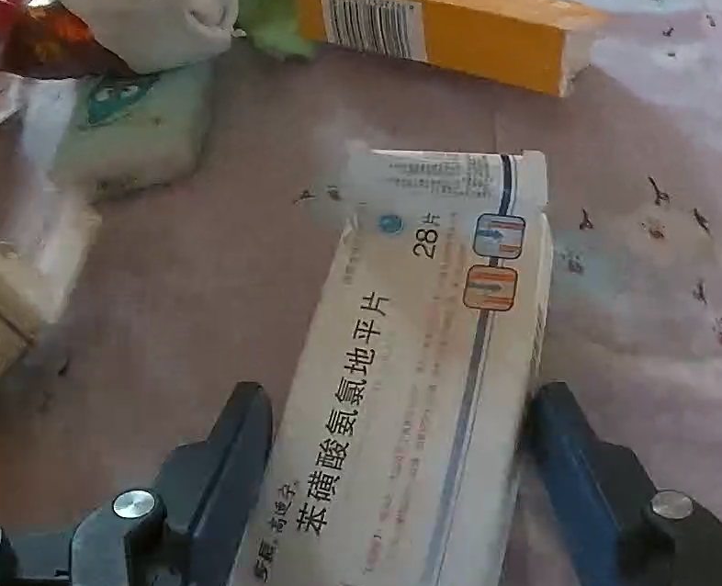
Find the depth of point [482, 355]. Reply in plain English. 0.113 m.
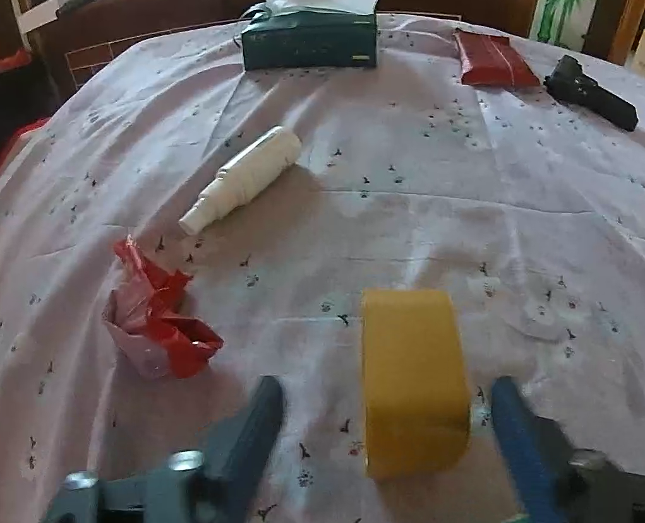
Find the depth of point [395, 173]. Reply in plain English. 0.263 m.
